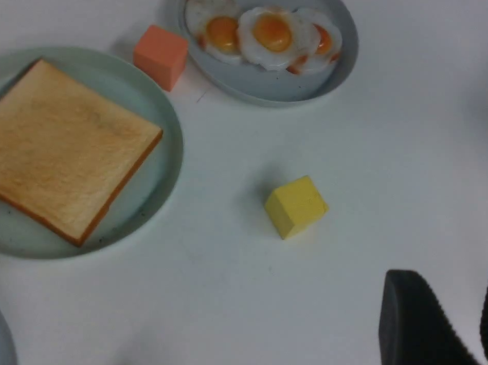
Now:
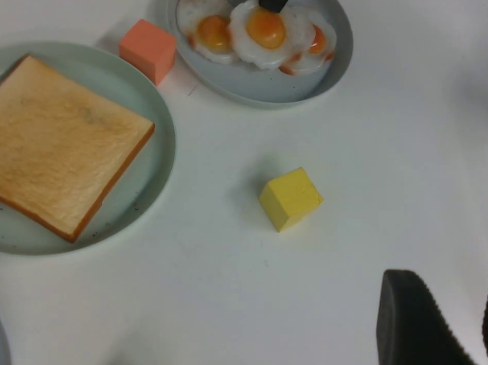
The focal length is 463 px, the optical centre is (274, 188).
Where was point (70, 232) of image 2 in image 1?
[77, 237]
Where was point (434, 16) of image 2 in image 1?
[442, 25]
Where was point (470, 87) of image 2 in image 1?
[477, 97]
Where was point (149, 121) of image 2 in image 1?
[158, 127]
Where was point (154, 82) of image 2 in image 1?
[165, 87]
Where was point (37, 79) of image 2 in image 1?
[48, 84]
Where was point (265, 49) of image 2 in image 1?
[271, 52]
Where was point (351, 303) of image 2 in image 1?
[355, 312]
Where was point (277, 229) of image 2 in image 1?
[282, 237]
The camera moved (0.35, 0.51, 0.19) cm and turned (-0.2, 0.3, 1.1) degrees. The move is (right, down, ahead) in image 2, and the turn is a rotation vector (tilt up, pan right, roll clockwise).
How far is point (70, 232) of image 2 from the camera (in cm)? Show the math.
Match in image 1: (77, 237)
Lens distortion: small
Without the rotation = (77, 237) rotated by (0.2, -0.3, -1.1) degrees = (75, 239)
Disparity in y = 239 - 232 = 7 px, too small to triangulate
Depth by eye ~ 33.6 cm
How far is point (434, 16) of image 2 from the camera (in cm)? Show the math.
Match in image 1: (442, 25)
Lens distortion: small
Without the rotation = (442, 25) rotated by (0.2, -0.3, -1.1) degrees = (436, 20)
Disparity in y = 20 - 16 = 4 px, too small to triangulate
Depth by eye ~ 56.5 cm
